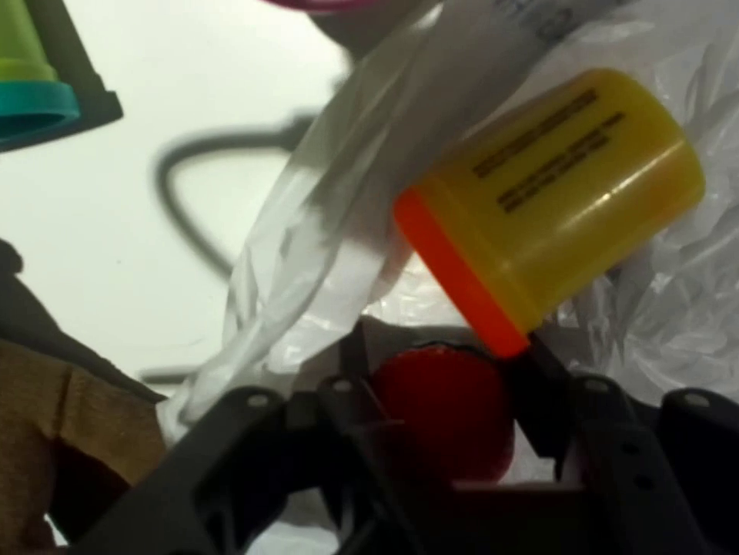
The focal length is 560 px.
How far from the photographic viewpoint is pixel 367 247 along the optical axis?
132 mm

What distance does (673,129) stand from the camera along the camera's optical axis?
0.119 meters

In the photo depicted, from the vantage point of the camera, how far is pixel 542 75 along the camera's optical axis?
0.416 feet

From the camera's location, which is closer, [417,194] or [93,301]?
[417,194]

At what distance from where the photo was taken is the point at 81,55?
0.161 meters

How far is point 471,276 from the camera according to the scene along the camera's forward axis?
0.117 m

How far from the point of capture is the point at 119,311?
19.8 cm

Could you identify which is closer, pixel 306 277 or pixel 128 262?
pixel 306 277

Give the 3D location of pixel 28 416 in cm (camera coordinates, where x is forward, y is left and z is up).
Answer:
(16.3, 10.2, -4.2)

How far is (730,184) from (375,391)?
0.102 meters

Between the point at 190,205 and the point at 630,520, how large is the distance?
146 millimetres

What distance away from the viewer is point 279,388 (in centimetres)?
14.0

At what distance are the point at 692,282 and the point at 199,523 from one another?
0.441 feet

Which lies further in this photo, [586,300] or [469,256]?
[586,300]

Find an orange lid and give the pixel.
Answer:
[462,270]

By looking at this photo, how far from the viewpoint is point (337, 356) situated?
14.4 cm

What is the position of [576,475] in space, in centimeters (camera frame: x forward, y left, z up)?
(10.9, -3.9, -3.7)

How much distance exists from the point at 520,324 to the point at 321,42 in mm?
92
